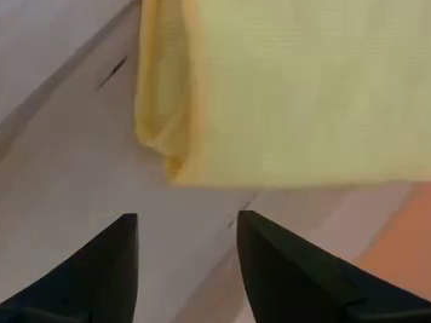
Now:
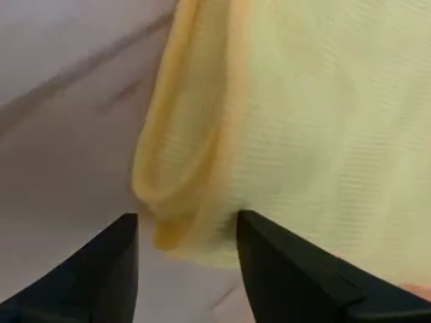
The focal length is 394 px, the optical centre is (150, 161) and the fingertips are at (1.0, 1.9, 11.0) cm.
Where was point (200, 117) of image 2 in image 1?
[182, 72]
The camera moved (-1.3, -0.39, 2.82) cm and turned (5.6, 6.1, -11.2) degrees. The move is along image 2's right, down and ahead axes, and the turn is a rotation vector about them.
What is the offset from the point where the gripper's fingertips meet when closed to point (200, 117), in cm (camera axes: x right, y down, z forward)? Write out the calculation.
In image 1: (182, 72)
Lens distortion: small
Without the rotation = (182, 72) rotated by (-5.6, -6.1, 11.2) degrees = (153, 116)
Disparity in x = 153 − 200 = -47 px
Pixels from centre = 153 − 150 = 3 px
Depth = (focal length × move right − pixels from centre × move ahead) / disparity = (394 × (-1.3) − 3 × 2.82) / (-47) = (-512.2 − 8.46) / (-47) = -520.66 / (-47) = 11.1 cm
Right of the camera = (x − centre x) × depth / focal length = (200 − 150) × 11.1 / 394 = 1.4 cm
Down from the camera = (y − centre y) × depth / focal length = (117 − 161) × 11.1 / 394 = -1.2 cm
From the fingertips = (right, down, depth) − fingertips = (1.4, -1.2, 11.1) − (1.0, 1.9, 11.0) = (0.4, -3.1, 0.1) cm
Would the fingertips close on that exact spot? no
